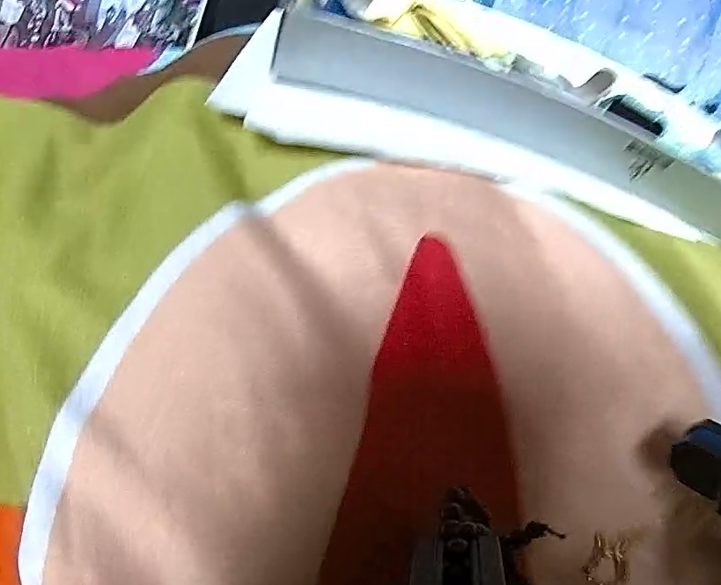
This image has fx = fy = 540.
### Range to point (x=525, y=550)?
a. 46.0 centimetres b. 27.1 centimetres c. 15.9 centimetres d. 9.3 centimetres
c

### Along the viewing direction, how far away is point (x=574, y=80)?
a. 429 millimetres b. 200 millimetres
a

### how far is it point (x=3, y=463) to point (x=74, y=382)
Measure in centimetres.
3.1 centimetres.

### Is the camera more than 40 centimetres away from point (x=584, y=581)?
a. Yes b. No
b

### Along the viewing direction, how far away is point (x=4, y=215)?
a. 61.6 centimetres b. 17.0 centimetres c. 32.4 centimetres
b

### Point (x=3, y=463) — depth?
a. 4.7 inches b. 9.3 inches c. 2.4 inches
a

